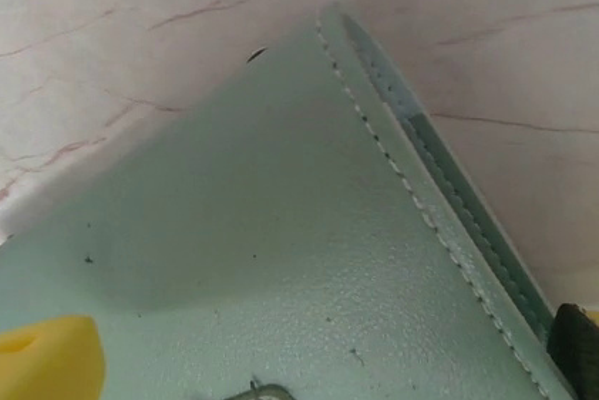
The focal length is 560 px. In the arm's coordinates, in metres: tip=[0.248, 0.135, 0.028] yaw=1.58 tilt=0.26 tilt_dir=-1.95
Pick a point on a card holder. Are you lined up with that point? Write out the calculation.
Card holder: pixel (283, 258)
Going straight down, the gripper lands at: (328, 342)
Error right in the image ≈ -0.007 m
Error up in the image ≈ 0.015 m
Image right, in the arm's axes = (cos(yaw), sin(yaw)) = (cos(1.58), sin(1.58)) = (-0.009, 1.000)
Image up, in the arm's axes = (-sin(yaw), cos(yaw)) = (-1.000, -0.009)
Move = error right × image right + error up × image up = -0.007 × (-0.009, 1.000) + 0.015 × (-1.000, -0.009) = (-0.015, -0.007) m
New position = tip + move = (0.248, 0.135) + (-0.015, -0.007) = (0.233, 0.128) m
Length of the move = √((-0.015)² + (-0.007)²) = 0.017 m
Lined up (within 0.02 m)? 0.017 < 0.02, so yes
